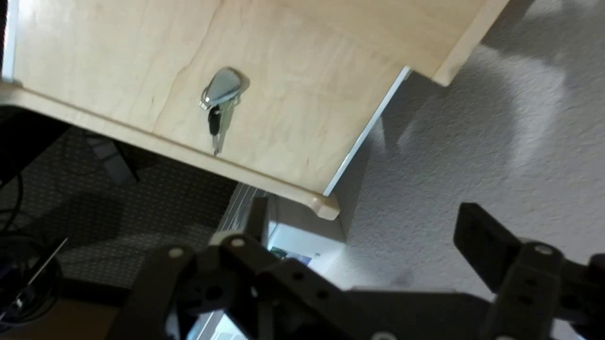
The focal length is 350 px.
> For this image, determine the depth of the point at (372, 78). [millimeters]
347 millimeters
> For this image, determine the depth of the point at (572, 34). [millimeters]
330 millimeters
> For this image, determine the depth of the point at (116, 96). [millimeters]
341 millimeters
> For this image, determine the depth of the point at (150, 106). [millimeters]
350 millimeters
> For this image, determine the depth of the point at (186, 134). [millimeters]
370 millimeters
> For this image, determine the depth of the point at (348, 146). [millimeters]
390 millimeters
